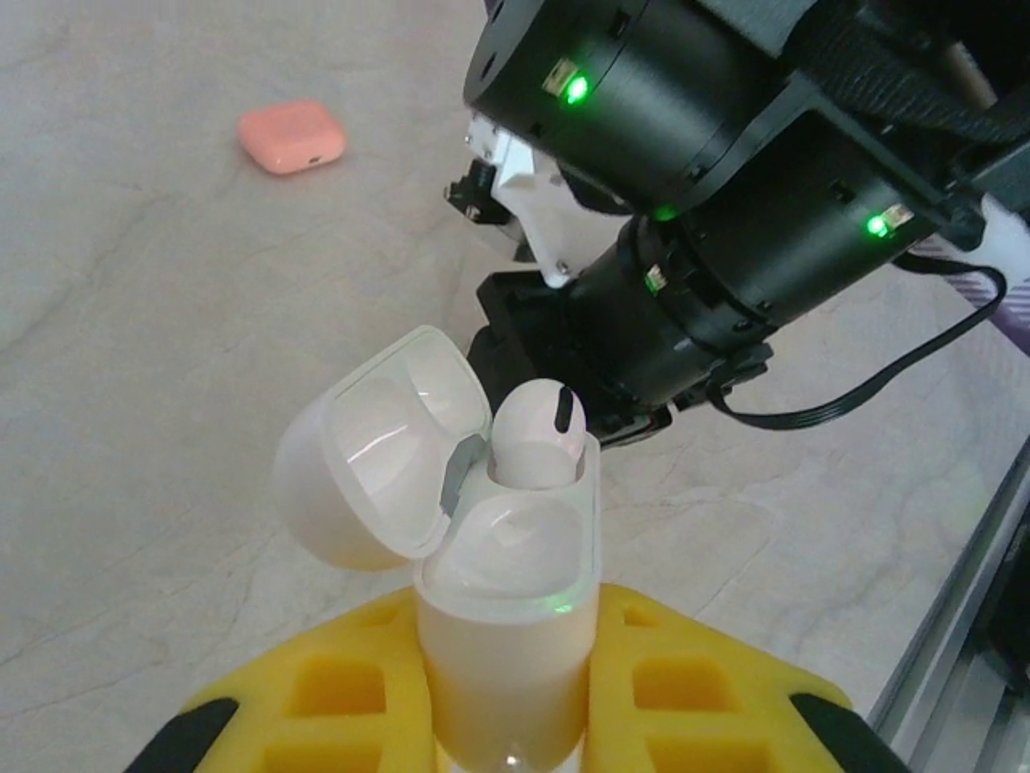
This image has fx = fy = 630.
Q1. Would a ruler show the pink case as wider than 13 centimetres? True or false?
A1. false

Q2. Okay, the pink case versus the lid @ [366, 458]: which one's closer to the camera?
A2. the lid

